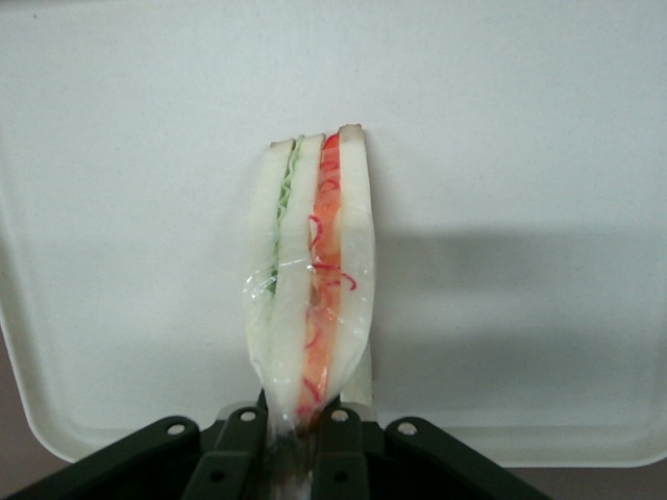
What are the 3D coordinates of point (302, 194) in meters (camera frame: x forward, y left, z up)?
(0.173, 0.014, 0.026)

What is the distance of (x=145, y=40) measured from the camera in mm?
200

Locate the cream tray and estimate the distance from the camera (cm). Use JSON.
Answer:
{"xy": [521, 156], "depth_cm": 19.7}

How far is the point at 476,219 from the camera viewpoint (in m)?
0.20

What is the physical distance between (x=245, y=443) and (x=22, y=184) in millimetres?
210

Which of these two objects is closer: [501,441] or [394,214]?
[394,214]

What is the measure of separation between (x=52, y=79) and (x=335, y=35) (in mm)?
147

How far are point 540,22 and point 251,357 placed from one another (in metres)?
0.19

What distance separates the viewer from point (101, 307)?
9.29 inches

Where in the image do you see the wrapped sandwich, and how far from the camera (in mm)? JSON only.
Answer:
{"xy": [310, 275], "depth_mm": 149}

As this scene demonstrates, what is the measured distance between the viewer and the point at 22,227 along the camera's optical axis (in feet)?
0.75

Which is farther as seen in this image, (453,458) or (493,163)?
(493,163)

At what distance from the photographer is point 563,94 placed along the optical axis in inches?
7.47

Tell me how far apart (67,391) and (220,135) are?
18.8 cm

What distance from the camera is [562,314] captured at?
213mm

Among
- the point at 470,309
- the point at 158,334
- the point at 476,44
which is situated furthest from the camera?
the point at 158,334

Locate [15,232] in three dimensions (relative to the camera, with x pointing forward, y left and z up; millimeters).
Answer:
(229, 183, 13)

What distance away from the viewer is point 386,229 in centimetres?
21.0

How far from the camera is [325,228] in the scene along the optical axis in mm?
160
